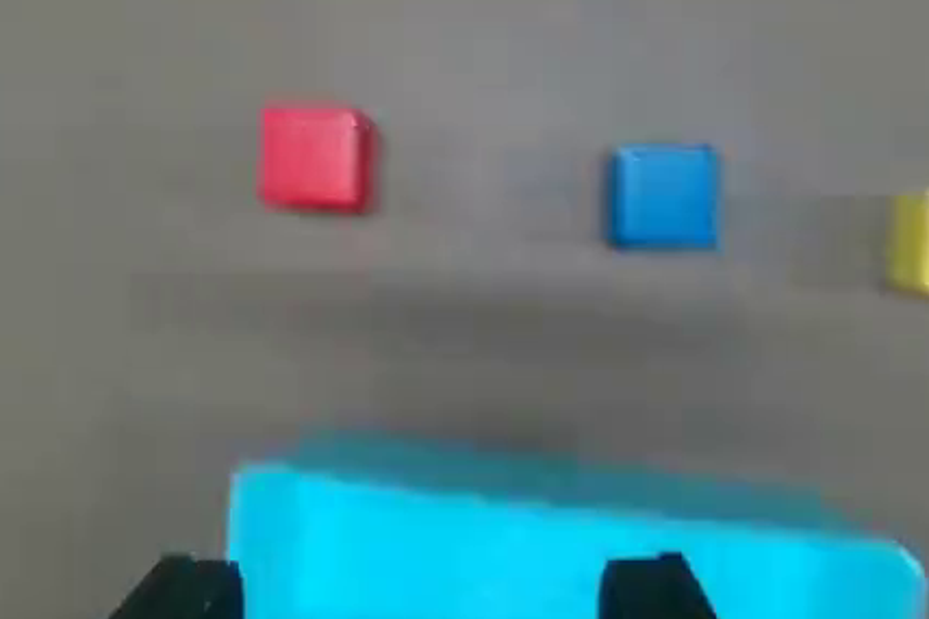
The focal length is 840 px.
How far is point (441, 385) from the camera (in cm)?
48.5
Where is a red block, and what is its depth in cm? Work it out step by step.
Pixel: (315, 148)
Edges: (315, 208), (318, 106)
Apparent size = √((318 - 315)² + (208 - 106)²) = 102 px
Actual size ≈ 5.1 cm
Distance from the camera = focal length × actual size / apparent size = 840 × 5.1 / 102 = 42.0 cm
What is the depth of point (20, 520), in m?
0.51
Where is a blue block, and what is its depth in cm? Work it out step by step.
Pixel: (663, 185)
Edges: (608, 196), (717, 196)
Apparent size = 717 - 608 = 109 px
Actual size ≈ 5.4 cm
Distance from the camera = focal length × actual size / apparent size = 840 × 5.4 / 109 = 41.6 cm
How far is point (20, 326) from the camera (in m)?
0.49
